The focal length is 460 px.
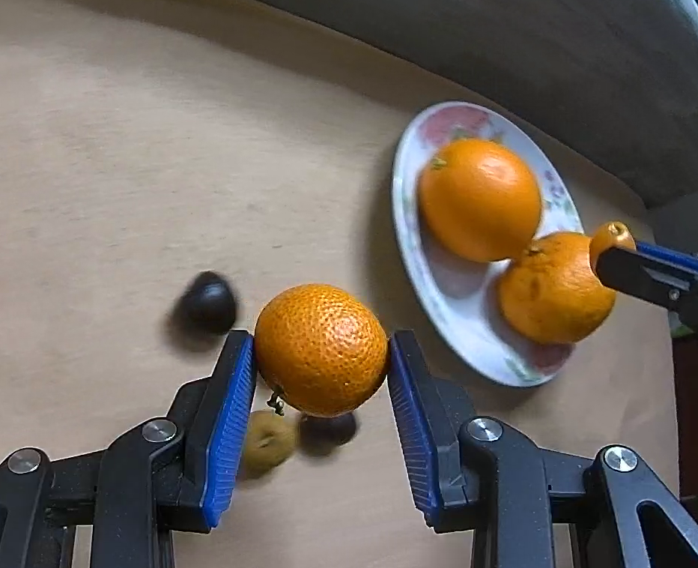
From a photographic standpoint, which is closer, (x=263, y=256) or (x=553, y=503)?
(x=553, y=503)

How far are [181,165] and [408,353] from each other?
0.147 m

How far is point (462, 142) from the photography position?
9.16 inches

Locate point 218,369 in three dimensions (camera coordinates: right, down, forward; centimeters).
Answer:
(-2.8, 1.9, 9.8)

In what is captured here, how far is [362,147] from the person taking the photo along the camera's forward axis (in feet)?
0.848

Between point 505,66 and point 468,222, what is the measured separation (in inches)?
5.26

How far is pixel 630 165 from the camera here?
0.396 m

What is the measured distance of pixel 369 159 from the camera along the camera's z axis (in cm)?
26.0

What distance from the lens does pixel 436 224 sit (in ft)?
0.790

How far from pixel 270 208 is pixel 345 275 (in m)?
0.050

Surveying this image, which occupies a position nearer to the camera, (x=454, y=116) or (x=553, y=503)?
(x=553, y=503)

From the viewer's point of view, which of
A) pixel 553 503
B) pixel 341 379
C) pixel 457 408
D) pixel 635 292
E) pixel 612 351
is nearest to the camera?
pixel 553 503

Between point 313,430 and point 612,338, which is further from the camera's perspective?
point 612,338

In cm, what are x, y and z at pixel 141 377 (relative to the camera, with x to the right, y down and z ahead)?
(-8.2, 3.9, 17.0)

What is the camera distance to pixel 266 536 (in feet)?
0.582

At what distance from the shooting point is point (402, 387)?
3.94 inches

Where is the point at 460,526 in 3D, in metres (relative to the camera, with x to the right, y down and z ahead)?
(0.019, 0.042, 0.070)

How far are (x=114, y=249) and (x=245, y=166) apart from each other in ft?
0.252

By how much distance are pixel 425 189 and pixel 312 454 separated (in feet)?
0.475

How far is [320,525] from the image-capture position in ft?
0.628

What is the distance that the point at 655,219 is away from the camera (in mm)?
504

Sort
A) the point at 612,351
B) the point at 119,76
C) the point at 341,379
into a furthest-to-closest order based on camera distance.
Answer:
1. the point at 612,351
2. the point at 119,76
3. the point at 341,379

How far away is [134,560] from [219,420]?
1.39 inches
